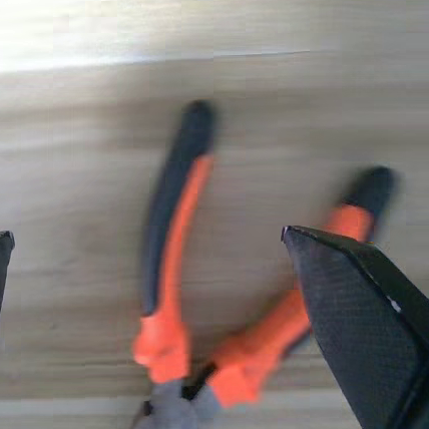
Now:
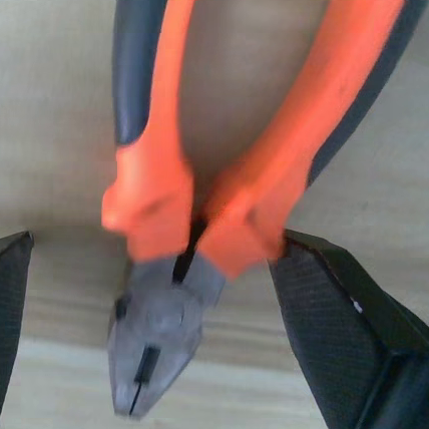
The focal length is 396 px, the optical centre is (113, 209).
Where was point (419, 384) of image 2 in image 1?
on the gripper
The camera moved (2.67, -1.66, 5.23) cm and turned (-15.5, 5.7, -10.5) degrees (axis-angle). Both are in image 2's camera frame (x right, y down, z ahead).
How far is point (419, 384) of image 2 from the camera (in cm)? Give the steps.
Same point in image 1: it moves with the camera, so can't triangulate
Estimated depth ≈ 6.1 cm
